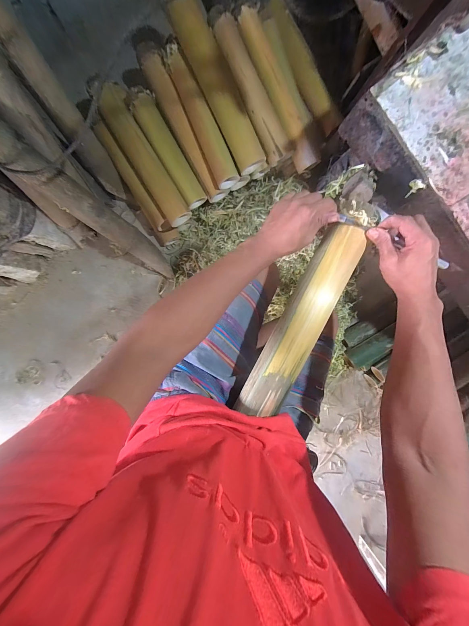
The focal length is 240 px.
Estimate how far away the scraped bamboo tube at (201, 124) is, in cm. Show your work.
Edge pixels: (168, 42), (231, 188)
Actual size ≈ 45.4 cm
Apparent size = √((231 − 168)² + (188 − 42)²) = 159 px
Depth = focal length × actual size / apparent size = 240 × 45.4 / 159 = 68.5 cm
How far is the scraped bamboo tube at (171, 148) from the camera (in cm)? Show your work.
Edge pixels: (133, 87), (198, 207)
Actual size ≈ 41.1 cm
Apparent size = √((198 − 133)² + (207 − 87)²) = 136 px
Depth = focal length × actual size / apparent size = 240 × 41.1 / 136 = 72.5 cm
